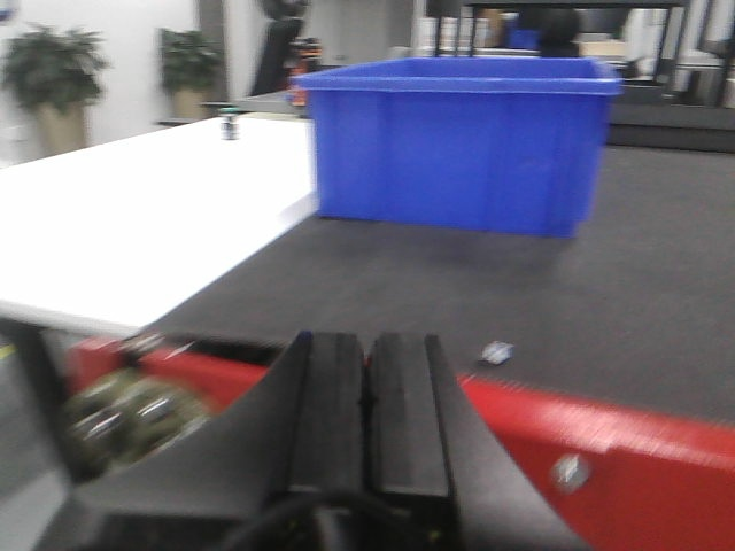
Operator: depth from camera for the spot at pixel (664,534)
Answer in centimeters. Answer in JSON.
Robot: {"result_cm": 31.5}
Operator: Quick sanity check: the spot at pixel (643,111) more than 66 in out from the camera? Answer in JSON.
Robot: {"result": false}
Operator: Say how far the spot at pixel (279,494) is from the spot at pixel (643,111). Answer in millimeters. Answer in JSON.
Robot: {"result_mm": 1154}
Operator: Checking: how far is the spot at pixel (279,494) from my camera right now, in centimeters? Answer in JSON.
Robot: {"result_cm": 7.0}
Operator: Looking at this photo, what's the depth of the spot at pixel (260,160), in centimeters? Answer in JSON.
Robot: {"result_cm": 101.8}
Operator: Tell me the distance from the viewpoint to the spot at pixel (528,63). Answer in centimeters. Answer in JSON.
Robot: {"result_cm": 84.9}
